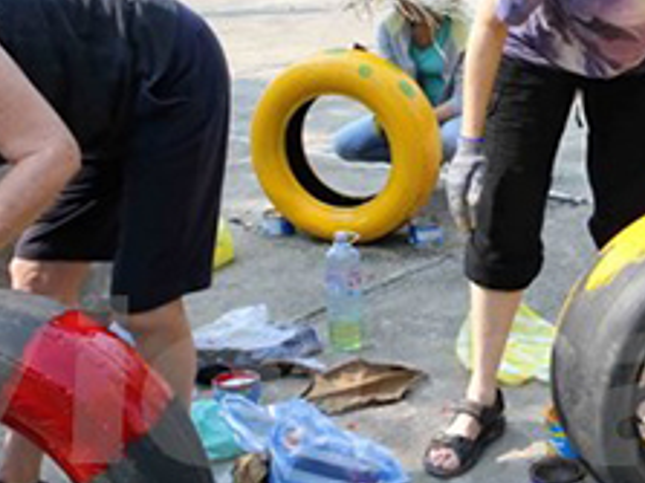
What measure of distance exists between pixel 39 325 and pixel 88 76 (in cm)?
62

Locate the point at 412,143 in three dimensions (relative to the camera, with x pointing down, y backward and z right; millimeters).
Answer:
(-378, -4593, 345)

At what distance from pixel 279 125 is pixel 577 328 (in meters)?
2.57

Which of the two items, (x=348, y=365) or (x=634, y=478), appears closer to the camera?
(x=634, y=478)

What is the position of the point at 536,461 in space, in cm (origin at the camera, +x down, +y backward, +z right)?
(55, -300, 54)

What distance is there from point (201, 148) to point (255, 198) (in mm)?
2928

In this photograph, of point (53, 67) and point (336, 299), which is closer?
point (53, 67)

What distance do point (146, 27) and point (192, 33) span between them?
0.11 meters

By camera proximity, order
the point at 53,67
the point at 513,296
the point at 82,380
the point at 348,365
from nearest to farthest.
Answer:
1. the point at 82,380
2. the point at 53,67
3. the point at 513,296
4. the point at 348,365

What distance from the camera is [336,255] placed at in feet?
13.3

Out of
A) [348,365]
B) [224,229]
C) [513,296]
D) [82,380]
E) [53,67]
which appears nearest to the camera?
[82,380]

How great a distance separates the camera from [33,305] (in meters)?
2.12

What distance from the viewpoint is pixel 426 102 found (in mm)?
4686

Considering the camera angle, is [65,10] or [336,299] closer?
[65,10]

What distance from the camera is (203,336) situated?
3956 mm

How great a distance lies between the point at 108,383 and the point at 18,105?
53cm

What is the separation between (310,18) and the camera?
10.7 m

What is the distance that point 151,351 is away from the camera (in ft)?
9.28

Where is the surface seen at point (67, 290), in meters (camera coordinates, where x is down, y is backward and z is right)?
(0.11, -2.96, -0.59)

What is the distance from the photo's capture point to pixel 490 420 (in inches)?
126

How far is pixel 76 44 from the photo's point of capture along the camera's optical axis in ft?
8.05

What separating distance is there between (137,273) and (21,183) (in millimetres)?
537

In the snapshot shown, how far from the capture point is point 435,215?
5130 mm
